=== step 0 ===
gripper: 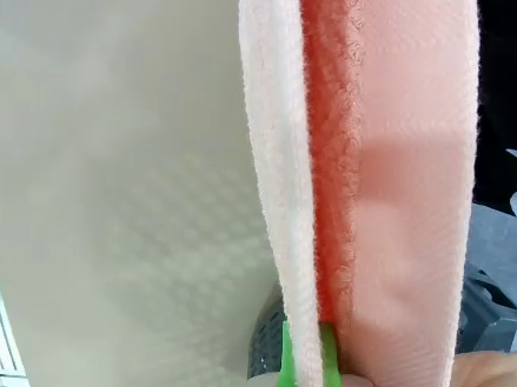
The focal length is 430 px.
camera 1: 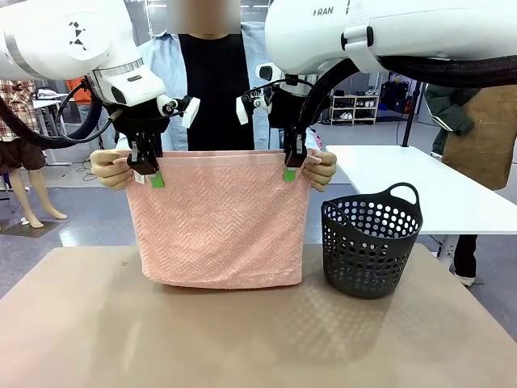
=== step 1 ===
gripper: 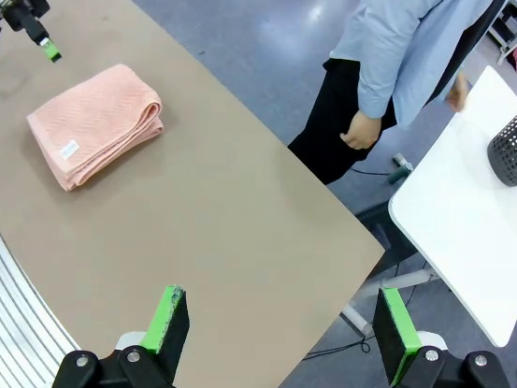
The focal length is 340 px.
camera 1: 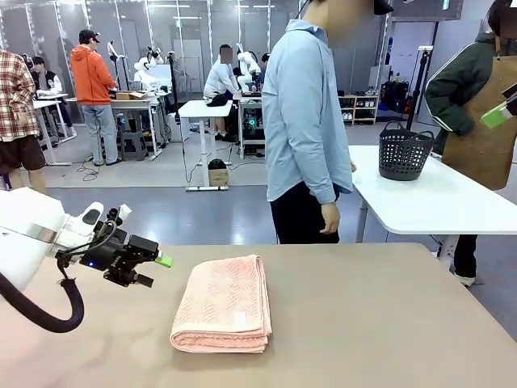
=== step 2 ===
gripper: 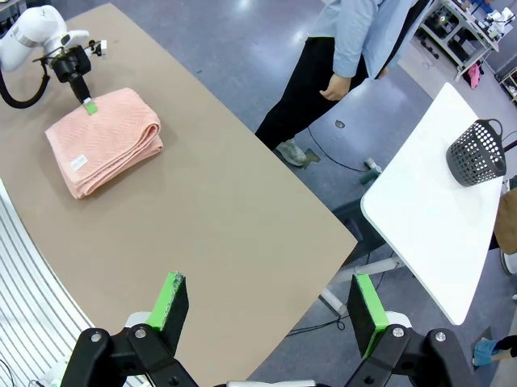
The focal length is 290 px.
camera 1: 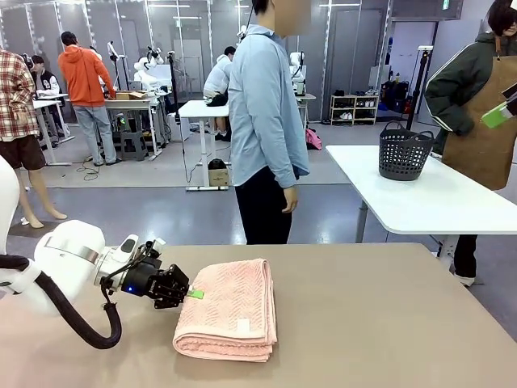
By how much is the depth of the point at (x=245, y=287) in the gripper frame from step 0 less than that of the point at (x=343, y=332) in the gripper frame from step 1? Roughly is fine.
106 cm
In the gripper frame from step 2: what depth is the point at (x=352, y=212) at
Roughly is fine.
143 cm
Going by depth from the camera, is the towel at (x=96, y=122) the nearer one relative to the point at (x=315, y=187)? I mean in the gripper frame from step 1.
Yes
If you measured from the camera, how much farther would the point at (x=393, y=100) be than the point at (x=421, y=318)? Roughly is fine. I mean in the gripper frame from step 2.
73 cm
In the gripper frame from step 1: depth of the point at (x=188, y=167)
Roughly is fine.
68 cm
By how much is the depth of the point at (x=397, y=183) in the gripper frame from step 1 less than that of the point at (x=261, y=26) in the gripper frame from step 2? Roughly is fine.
34 cm
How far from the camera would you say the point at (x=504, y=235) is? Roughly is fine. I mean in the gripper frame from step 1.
89 cm
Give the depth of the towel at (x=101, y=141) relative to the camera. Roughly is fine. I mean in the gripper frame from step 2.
58 cm
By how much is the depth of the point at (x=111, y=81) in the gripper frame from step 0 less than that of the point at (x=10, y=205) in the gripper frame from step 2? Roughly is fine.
8 cm
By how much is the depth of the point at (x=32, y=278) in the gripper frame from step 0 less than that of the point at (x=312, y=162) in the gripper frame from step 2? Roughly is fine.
140 cm
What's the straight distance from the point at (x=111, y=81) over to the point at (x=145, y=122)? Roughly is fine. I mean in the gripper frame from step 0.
6 cm
